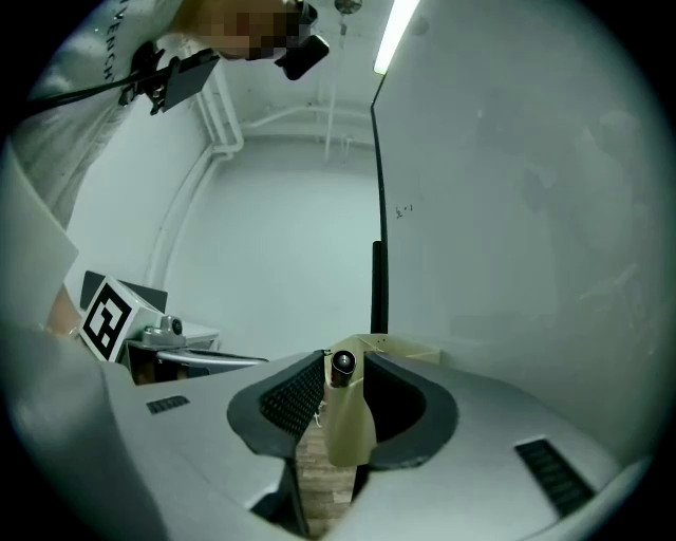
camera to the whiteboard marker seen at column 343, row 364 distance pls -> 10 cm.
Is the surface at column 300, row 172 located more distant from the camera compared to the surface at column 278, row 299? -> Yep.
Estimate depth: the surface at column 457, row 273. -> 14 cm.
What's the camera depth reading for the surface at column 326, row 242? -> 169 cm.
